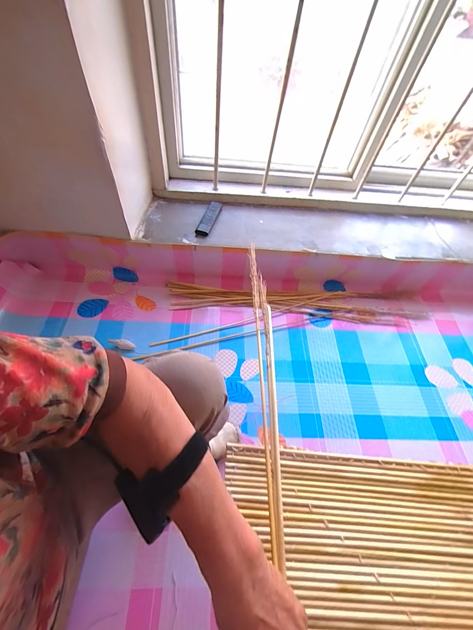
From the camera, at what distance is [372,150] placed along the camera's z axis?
2.754ft

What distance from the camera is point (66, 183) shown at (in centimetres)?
72.3

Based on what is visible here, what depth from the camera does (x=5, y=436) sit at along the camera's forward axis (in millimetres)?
179

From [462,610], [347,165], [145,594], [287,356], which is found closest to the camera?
[462,610]

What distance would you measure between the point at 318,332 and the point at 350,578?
23.18 inches

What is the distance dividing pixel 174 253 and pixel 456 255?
88.8cm

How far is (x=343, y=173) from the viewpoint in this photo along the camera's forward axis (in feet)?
3.092

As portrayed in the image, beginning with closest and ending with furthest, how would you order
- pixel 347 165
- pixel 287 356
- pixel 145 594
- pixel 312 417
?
pixel 145 594 < pixel 312 417 < pixel 287 356 < pixel 347 165

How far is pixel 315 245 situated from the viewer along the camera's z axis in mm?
869

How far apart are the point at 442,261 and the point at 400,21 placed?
0.618 metres

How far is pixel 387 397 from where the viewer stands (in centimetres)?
75.8

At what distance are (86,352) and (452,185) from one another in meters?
1.195

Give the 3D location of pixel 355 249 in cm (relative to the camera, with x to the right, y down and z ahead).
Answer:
(37.9, -21.2, 86.6)

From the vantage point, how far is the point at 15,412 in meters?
0.179

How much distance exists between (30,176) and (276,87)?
2.329ft

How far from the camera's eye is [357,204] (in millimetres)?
952

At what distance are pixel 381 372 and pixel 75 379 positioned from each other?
813 millimetres

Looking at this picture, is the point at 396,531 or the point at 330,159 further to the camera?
the point at 330,159

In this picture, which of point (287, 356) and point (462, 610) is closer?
point (462, 610)

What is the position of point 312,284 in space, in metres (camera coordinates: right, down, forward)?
(0.266, -0.108, 0.955)

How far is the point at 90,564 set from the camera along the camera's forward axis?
0.525 metres

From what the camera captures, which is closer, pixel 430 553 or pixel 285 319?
pixel 430 553

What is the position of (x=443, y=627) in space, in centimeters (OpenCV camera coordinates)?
(24.3, 36.7, 32.8)
